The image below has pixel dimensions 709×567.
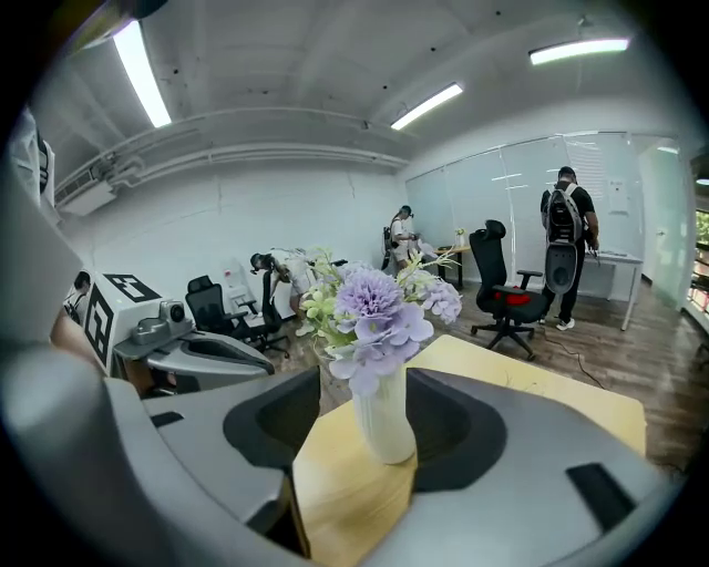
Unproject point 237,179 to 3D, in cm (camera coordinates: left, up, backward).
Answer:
(211.4, 186.3, -230.5)

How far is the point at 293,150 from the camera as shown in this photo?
2.283 meters

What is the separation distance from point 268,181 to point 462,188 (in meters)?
3.807

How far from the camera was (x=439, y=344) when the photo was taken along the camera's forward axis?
0.528 metres

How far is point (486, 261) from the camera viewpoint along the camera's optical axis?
1.290 m

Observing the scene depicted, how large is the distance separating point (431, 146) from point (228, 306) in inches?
206.76

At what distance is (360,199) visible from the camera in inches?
141.03

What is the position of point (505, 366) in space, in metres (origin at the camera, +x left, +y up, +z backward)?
(-0.433, -0.236, -0.369)

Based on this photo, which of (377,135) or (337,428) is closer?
(337,428)

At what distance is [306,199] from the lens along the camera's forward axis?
300.5cm

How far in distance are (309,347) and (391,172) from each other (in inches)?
177.40

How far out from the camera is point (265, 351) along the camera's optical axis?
217.1cm

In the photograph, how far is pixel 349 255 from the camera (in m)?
3.586

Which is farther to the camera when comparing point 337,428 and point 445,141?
point 445,141

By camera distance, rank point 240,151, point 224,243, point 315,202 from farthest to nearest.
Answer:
1. point 315,202
2. point 224,243
3. point 240,151

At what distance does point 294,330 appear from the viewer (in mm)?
2708

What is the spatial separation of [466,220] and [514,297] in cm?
251.5
